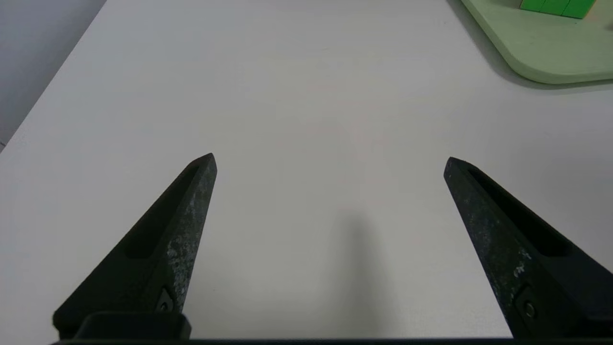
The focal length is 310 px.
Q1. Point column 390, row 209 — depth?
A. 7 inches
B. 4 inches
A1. A.

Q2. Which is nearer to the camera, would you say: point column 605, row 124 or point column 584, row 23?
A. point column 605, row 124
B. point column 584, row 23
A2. A.

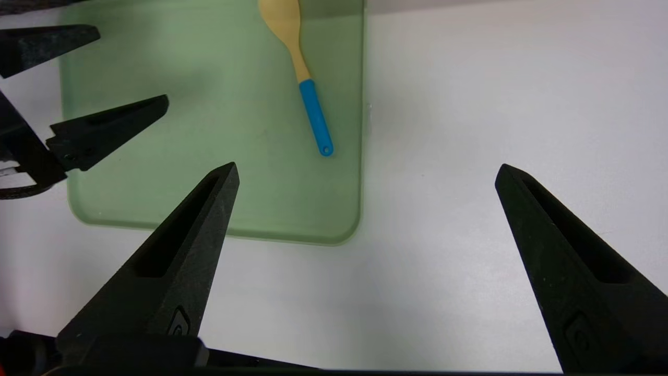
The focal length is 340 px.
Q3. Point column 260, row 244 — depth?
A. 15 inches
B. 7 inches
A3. A.

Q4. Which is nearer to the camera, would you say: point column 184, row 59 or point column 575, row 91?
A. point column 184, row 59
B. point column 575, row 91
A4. B.

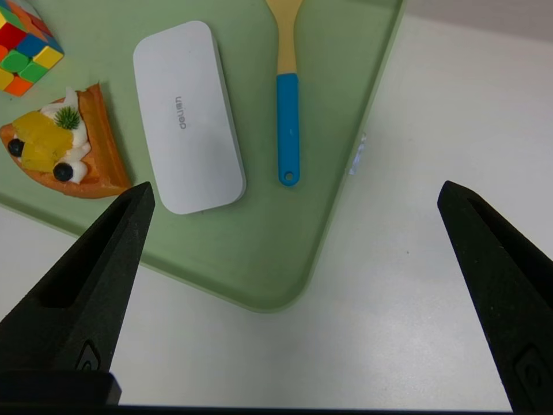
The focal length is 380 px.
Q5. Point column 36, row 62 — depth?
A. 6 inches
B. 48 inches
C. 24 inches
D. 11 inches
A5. D.

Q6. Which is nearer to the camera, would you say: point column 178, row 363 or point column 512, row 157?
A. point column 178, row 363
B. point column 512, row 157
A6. B.

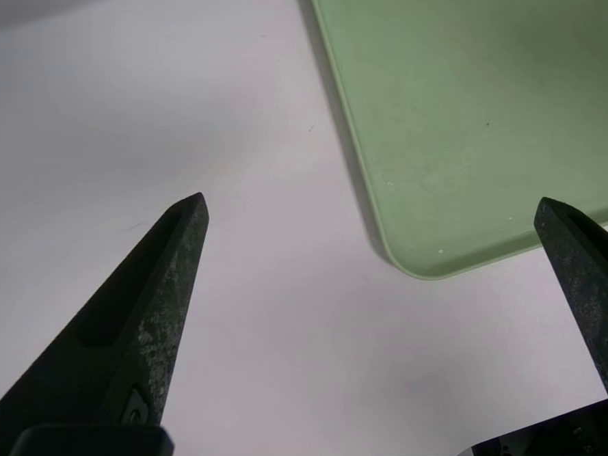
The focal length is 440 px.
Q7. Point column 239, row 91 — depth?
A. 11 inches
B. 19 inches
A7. A.

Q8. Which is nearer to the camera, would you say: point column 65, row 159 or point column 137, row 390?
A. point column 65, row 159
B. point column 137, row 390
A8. B.

